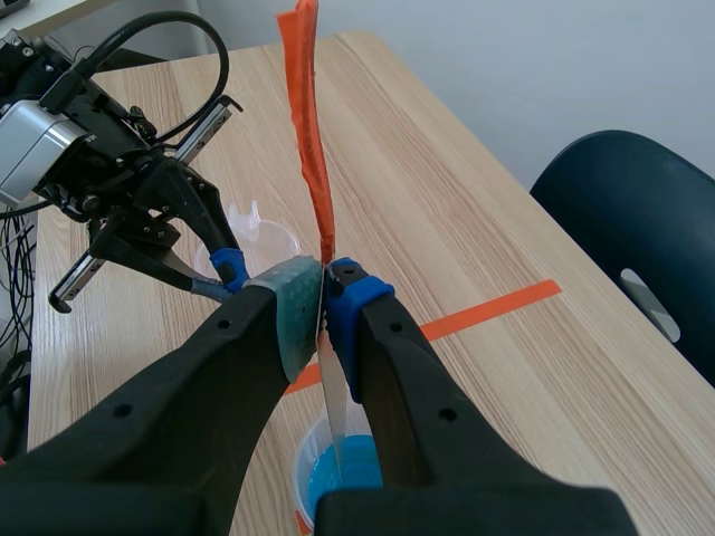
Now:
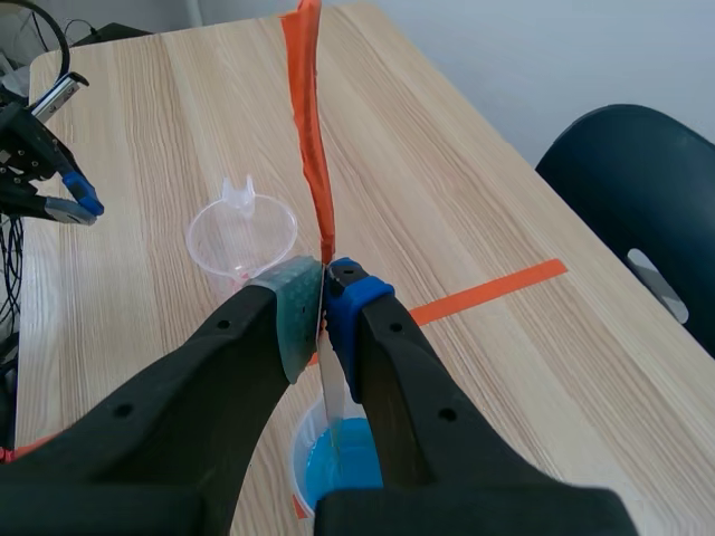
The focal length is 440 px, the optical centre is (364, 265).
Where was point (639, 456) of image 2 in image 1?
[632, 473]
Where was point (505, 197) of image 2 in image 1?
[501, 219]
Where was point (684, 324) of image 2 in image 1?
[675, 343]
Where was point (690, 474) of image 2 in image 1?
[683, 490]
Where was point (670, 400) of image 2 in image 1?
[662, 418]
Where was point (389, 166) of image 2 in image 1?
[388, 190]
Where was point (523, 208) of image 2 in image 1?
[518, 230]
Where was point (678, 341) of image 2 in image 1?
[670, 360]
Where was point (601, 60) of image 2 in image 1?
[594, 85]
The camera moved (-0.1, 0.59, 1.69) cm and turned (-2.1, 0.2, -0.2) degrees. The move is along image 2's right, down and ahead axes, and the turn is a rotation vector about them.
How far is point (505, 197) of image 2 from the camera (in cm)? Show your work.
Match in image 1: (501, 219)
Lens distortion: small
Without the rotation = (501, 219) rotated by (2.1, -0.2, 0.2) degrees = (500, 203)
Disparity in y = 203 - 197 = 6 px, too small to triangulate
Depth: about 52.9 cm
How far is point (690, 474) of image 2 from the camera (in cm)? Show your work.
Match in image 1: (683, 490)
Lens distortion: small
Without the rotation = (683, 490) rotated by (2.1, -0.2, 0.2) degrees = (674, 471)
Disparity in x = 674 - 690 = -16 px
Pixels from centre = 674 - 364 = 310 px
Depth = (focal length * move right - pixels from centre * move ahead) / disparity = (440 * (-0.1) - 310 * 1.69) / (-16) = (-44 - 523.9) / (-16) = -567.9 / (-16) = 35.5 cm
